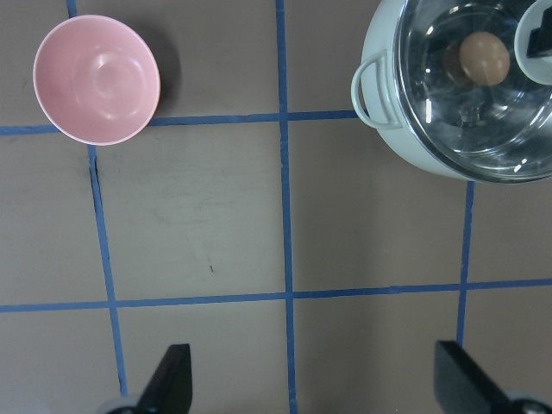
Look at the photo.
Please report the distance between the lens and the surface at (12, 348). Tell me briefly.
The surface at (12, 348) sits 0.550 m from the camera.
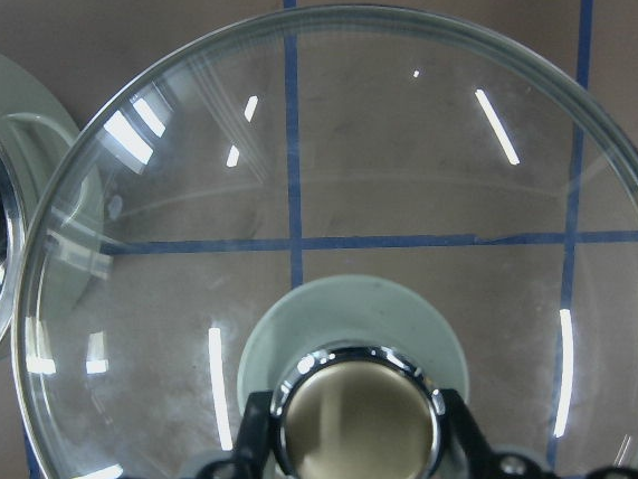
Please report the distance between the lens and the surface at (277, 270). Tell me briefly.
The surface at (277, 270) sits 0.407 m from the camera.
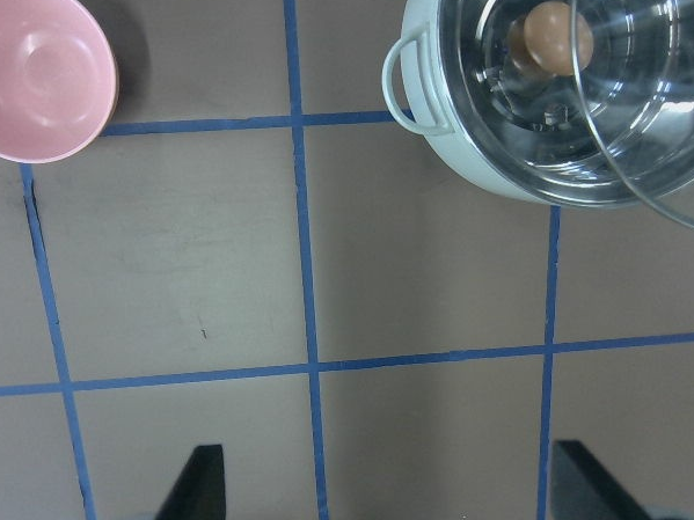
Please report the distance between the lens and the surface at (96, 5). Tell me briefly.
The surface at (96, 5) sits 0.440 m from the camera.
